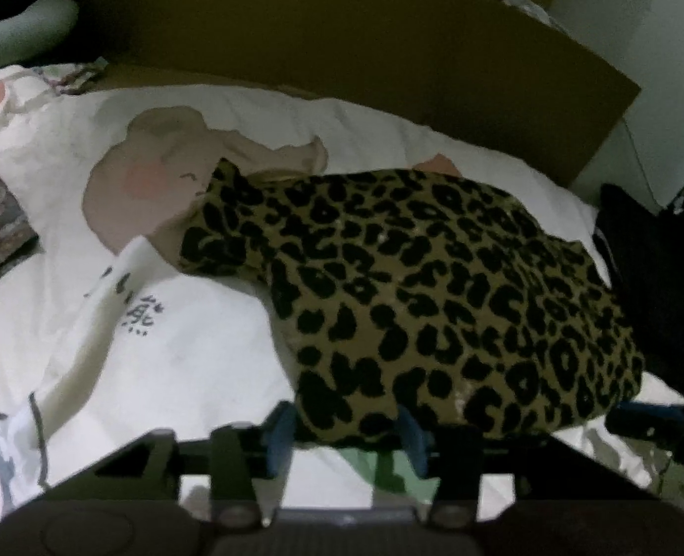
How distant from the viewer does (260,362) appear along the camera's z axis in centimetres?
19.3

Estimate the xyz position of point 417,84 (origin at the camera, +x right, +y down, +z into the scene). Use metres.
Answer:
(0.097, -0.253, 0.423)

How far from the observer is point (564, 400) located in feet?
0.654

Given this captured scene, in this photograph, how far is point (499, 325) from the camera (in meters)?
0.203

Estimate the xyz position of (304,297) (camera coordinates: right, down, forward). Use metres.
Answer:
(-0.019, 0.010, 0.186)

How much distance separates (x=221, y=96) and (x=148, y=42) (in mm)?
264

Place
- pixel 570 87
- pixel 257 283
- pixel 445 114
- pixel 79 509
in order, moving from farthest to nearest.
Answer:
pixel 445 114, pixel 570 87, pixel 257 283, pixel 79 509

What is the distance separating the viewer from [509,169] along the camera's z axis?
0.399m

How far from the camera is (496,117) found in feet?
1.369

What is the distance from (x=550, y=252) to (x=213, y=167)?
0.289m

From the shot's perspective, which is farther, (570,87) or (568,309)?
(570,87)

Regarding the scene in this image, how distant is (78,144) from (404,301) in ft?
1.058

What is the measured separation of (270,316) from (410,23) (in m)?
0.391

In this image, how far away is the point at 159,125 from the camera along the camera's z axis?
0.297 m

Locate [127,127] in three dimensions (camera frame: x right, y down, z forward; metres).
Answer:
(-0.202, -0.150, 0.285)

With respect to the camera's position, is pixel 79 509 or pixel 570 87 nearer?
pixel 79 509

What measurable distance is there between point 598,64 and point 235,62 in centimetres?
48.4

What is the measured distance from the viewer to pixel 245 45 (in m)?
0.433

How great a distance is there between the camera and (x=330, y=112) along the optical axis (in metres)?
0.374

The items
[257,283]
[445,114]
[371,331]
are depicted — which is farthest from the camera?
[445,114]

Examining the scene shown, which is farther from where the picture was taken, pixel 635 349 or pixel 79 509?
pixel 635 349

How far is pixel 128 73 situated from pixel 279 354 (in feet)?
1.763

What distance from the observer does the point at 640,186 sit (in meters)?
0.406
